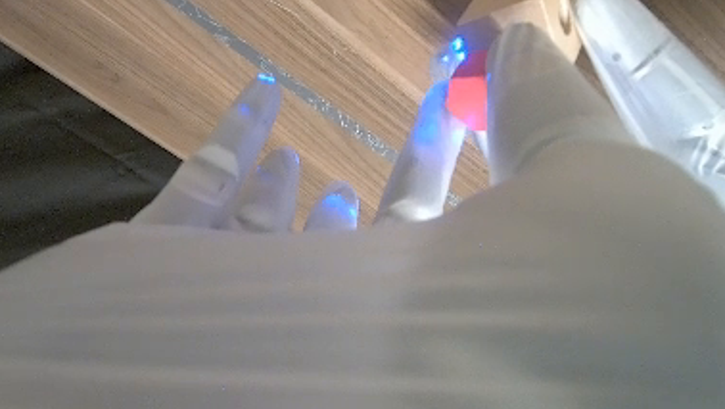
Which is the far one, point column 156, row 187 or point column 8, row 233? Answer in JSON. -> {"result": "point column 156, row 187"}
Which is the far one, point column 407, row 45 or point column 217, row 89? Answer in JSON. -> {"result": "point column 217, row 89"}
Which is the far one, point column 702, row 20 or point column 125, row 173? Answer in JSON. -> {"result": "point column 125, row 173"}
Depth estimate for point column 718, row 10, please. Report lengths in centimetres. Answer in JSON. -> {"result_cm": 27.0}
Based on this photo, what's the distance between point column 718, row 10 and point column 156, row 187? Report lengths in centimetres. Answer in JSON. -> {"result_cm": 57.6}
